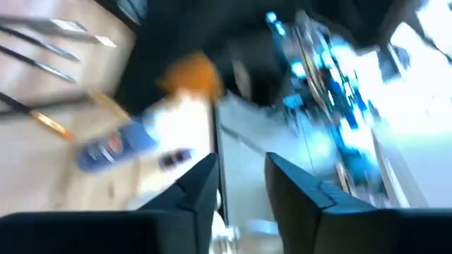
how far ahead of the gripper tips is the paintbrush at x=52, y=125 along its axis
(in cm) -> ~20.2 centimeters
The gripper needs to line up with the paintbrush at x=52, y=125; what side-to-side move does that take in cm? -> left 25.3 centimeters
